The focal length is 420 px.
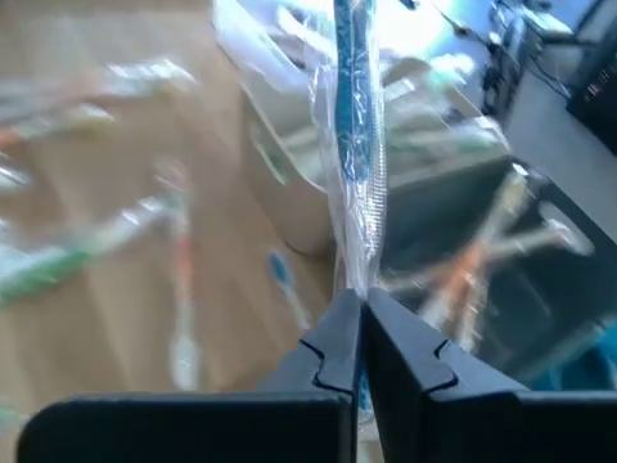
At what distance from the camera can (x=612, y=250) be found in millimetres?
293

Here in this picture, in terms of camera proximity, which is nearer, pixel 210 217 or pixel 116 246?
pixel 116 246

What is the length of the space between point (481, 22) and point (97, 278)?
322.9 cm

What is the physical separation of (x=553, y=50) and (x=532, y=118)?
92.3cm

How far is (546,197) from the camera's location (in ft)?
1.070

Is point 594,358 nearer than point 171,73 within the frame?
Yes

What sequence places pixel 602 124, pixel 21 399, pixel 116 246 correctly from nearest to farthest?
pixel 21 399 < pixel 116 246 < pixel 602 124

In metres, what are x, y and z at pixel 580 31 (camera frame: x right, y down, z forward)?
(1.870, -1.376, 2.780)

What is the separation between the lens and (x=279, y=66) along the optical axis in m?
0.371

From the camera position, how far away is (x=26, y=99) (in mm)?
348

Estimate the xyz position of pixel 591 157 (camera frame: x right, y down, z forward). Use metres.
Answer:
(1.528, -0.398, 2.178)

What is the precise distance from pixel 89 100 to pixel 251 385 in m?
0.279

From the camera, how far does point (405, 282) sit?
30.7 cm

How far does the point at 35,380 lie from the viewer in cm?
23.0

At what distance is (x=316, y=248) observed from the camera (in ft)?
1.027

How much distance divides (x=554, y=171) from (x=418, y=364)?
2314mm

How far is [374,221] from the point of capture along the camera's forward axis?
0.109 meters

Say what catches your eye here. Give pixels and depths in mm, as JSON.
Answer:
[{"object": "blue-handled toothbrush", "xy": [352, 117], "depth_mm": 111}, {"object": "wrapped blue toothbrush", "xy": [355, 275], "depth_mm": 104}]
